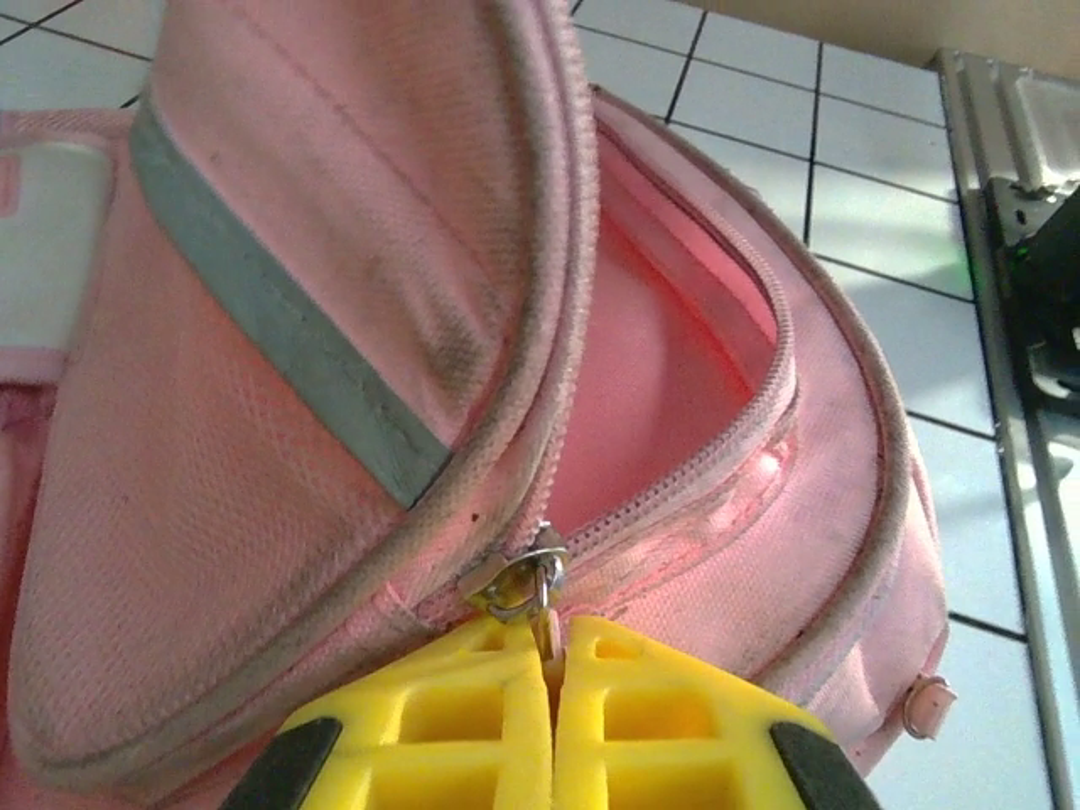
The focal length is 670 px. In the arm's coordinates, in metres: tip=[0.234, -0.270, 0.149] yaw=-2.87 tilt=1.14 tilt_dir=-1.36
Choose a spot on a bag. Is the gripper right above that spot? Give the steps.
Bag: pixel (459, 277)
Spot straight below the gripper: (546, 651)
Offset right in the picture ≈ -0.017 m
Offset up in the picture ≈ 0.037 m
Picture right, in the arm's axes = (cos(yaw), sin(yaw)) = (cos(-2.87), sin(-2.87)) = (-0.963, -0.268)
Picture up, in the arm's axes = (-sin(yaw), cos(yaw)) = (0.268, -0.963)
Move = offset right × picture right + offset up × picture up = -0.017 × (-0.963, -0.268) + 0.037 × (0.268, -0.963) = (0.026, -0.031) m
Target = tip + move = (0.234, -0.270) + (0.026, -0.031) = (0.260, -0.301) m
Length of the move = √(0.026² + (-0.031)²) = 0.040 m
Lined up (within 0.02 m)? 0.040 ≥ 0.02, so no
